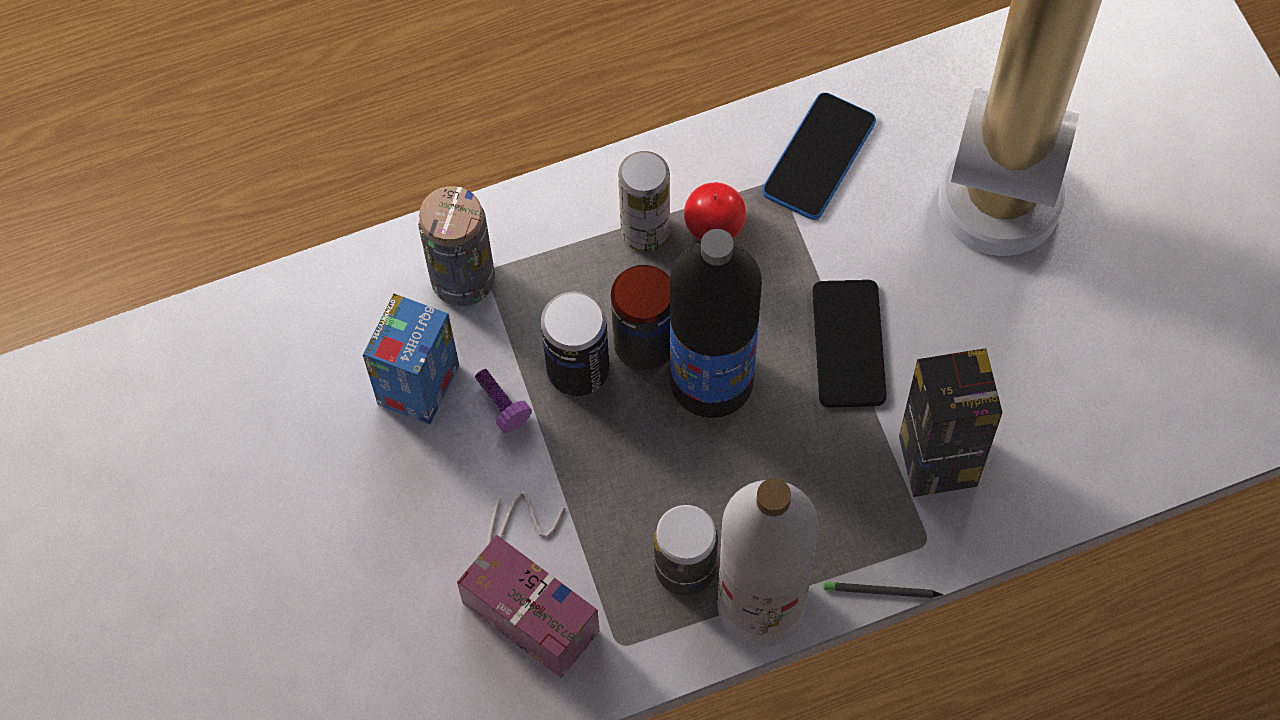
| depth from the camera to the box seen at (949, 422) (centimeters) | 213 |
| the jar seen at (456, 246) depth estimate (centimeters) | 228 |
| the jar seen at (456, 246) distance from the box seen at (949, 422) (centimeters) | 53 |
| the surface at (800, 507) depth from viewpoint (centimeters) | 202 |
